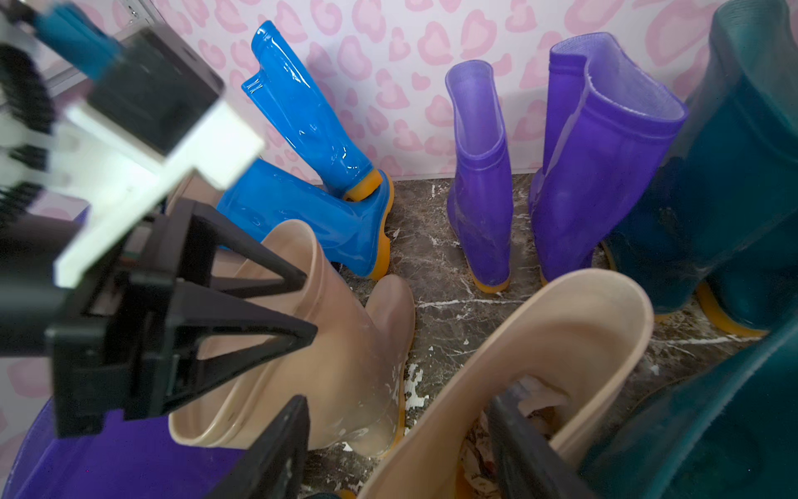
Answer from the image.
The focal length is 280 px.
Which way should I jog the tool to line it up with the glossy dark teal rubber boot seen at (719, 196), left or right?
right
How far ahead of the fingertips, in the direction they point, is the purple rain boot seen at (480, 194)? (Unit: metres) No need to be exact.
around 0.20 m
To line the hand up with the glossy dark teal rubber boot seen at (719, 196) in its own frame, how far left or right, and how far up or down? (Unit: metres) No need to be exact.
right: 0.24 m / up: 0.03 m
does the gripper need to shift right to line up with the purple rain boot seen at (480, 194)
yes
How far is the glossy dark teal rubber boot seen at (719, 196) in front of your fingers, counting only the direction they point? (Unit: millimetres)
around 142 mm
